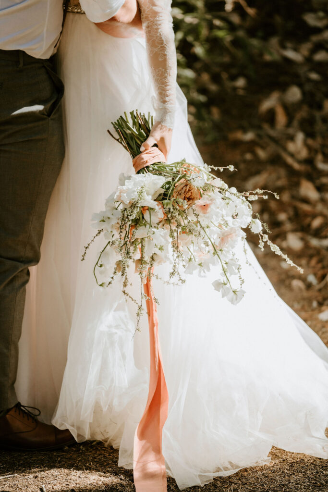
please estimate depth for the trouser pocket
The depth is 6.3 feet.
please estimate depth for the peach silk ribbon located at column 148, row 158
The depth is 5.9 feet.
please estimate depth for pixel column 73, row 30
The depth is 6.3 feet.
